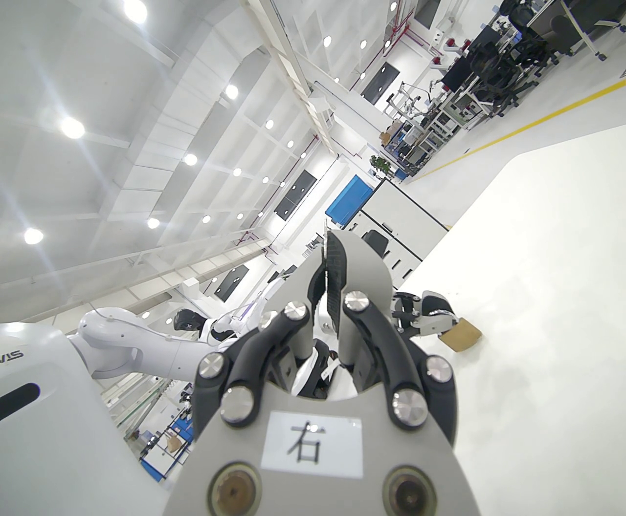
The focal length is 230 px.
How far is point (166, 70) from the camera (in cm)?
291.7
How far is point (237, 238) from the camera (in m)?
7.177
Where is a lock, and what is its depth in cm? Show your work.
Pixel: (460, 334)
Endpoints: (449, 346), (474, 326)
Apparent size = √((474 − 449)² + (346 − 326)²) = 32 px
True size ≈ 4.4 cm
Depth = focal length × true size ÷ apparent size = 230 × 4.4 ÷ 32 = 31.6 cm
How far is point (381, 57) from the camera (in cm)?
639.9
